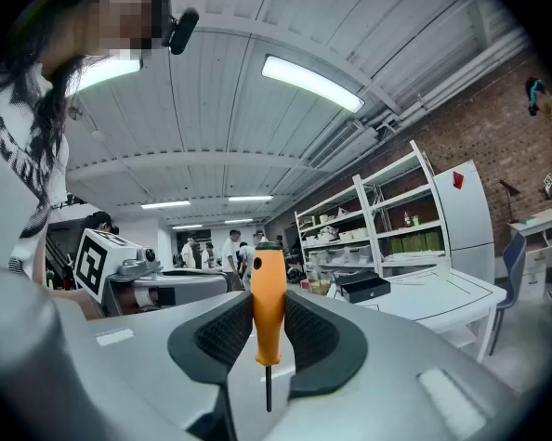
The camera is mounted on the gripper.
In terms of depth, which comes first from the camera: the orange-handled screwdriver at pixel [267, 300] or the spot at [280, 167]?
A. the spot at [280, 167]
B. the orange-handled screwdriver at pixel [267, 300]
B
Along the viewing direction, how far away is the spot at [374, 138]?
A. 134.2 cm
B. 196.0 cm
B
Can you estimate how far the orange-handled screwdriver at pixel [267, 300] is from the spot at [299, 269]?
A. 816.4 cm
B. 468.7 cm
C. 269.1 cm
B
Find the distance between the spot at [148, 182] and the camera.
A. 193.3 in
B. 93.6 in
B
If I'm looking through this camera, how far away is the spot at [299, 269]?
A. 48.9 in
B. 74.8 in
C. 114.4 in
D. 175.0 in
D
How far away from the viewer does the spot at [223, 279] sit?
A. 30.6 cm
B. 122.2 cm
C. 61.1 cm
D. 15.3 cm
D
